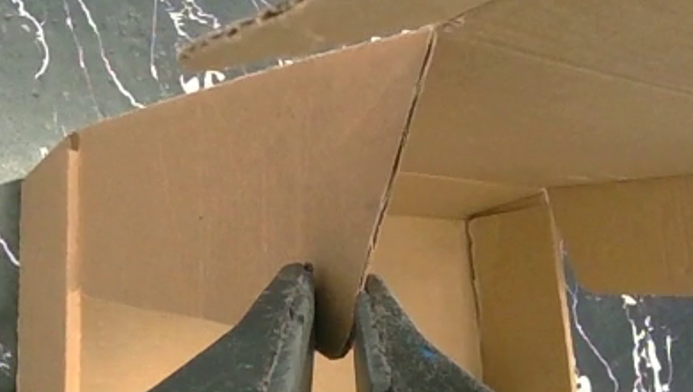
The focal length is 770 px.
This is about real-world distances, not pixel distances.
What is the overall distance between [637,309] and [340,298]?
0.47 metres

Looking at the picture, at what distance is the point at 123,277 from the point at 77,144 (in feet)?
0.20

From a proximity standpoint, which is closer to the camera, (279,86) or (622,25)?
(622,25)

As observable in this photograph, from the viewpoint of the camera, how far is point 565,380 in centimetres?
40.8

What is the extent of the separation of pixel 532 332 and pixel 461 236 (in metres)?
0.07

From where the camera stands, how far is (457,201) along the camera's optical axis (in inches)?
15.95

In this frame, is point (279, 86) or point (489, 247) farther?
point (489, 247)

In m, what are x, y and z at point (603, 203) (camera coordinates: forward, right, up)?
(0.384, 0.128, -0.004)

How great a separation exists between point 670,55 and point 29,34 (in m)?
0.27

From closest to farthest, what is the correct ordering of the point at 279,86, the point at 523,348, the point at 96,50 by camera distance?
the point at 279,86
the point at 96,50
the point at 523,348

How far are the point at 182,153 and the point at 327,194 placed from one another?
0.06m

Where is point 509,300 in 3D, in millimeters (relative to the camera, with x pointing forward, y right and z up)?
(429, 91, -58)

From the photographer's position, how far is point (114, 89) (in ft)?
1.12

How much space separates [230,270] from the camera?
17.2 centimetres

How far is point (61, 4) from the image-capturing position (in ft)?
1.10

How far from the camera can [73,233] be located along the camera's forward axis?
25.5 centimetres

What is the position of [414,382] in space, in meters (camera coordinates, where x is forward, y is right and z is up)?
(0.089, 0.008, -0.022)

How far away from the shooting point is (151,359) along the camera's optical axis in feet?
1.07

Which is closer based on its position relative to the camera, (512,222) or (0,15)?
(0,15)

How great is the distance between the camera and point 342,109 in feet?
0.46

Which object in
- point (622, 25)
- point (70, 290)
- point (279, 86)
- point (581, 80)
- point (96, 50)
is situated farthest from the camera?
point (96, 50)

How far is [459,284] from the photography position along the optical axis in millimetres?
438

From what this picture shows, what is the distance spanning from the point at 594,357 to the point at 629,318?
53 millimetres
